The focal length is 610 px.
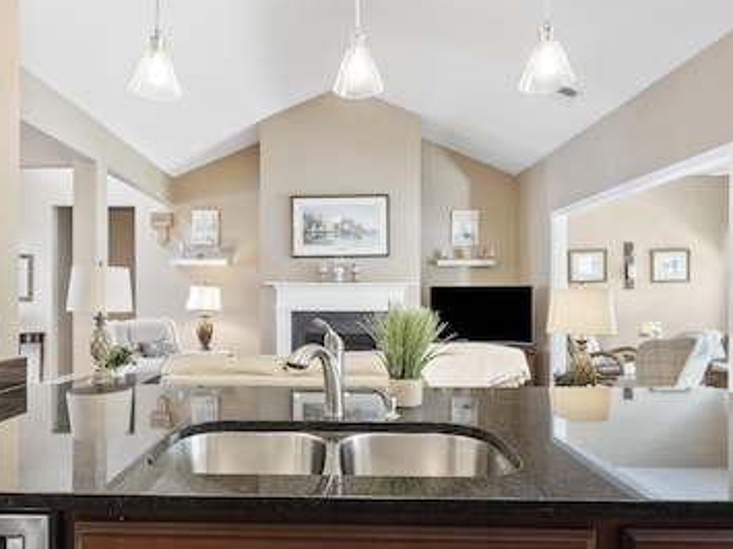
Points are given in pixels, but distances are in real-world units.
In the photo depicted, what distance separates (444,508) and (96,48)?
13.1ft

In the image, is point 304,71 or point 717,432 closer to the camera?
point 717,432

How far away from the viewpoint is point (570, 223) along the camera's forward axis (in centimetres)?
747

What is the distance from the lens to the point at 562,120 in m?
5.69

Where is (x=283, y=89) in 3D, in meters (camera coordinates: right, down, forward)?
(-0.87, -1.89, 6.31)

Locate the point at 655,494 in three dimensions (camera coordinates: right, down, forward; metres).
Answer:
(0.45, 0.35, 0.97)

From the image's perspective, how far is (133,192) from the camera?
7.51 metres

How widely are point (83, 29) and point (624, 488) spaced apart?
3.91m

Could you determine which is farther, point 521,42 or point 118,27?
point 521,42

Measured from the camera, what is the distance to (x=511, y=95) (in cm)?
557

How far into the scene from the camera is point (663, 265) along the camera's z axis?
7341mm

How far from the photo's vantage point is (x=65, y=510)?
2.97 ft

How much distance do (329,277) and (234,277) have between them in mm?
1393

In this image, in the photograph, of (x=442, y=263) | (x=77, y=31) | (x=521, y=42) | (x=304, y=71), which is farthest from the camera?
(x=442, y=263)

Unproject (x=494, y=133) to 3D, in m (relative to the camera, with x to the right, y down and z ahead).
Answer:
(1.34, -1.50, 6.69)

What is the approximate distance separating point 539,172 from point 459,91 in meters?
1.57

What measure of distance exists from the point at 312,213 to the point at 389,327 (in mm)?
5299

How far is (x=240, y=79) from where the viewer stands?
18.2 ft

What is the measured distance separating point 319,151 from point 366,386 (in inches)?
204

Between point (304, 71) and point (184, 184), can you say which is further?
point (184, 184)

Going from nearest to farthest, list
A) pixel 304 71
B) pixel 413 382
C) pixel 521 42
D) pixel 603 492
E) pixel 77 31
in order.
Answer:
pixel 603 492 < pixel 413 382 < pixel 77 31 < pixel 521 42 < pixel 304 71

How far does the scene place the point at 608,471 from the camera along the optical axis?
111cm

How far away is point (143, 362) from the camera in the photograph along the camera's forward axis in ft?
17.2
